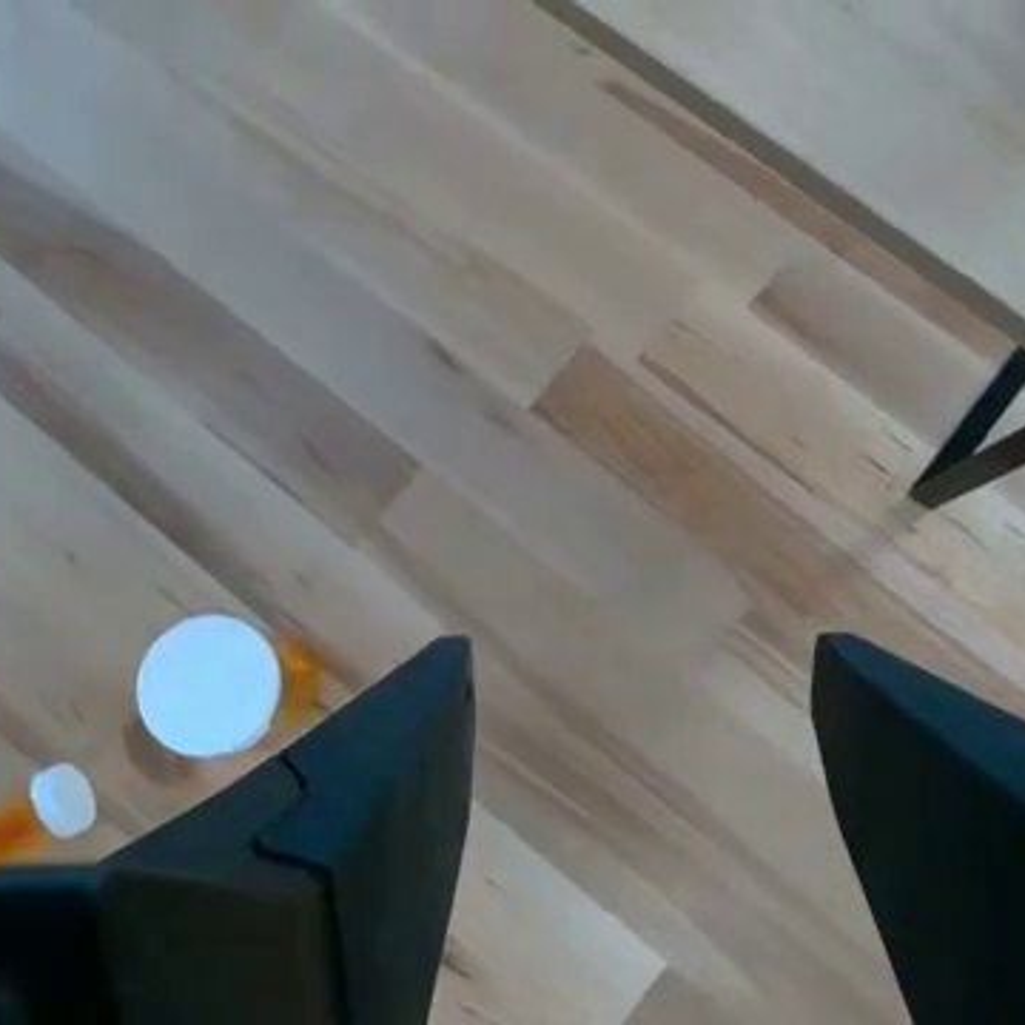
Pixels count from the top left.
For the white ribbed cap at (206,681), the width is 4.7 cm.
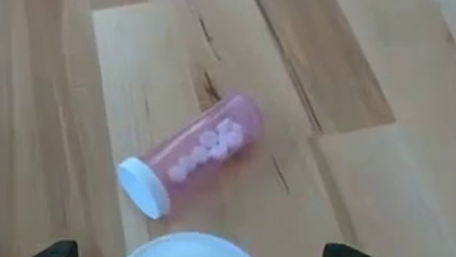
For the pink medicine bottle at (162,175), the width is 2.4 cm.
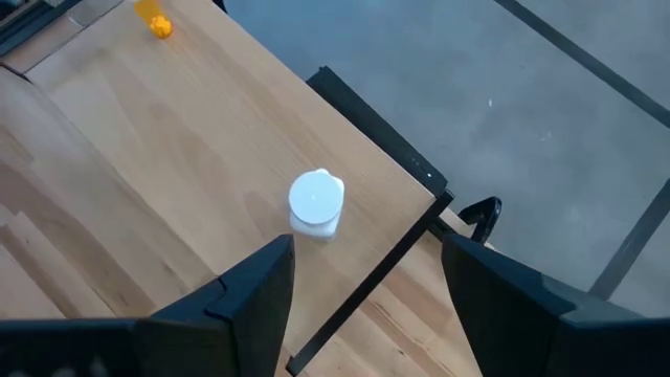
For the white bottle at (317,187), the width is 3.8 cm.
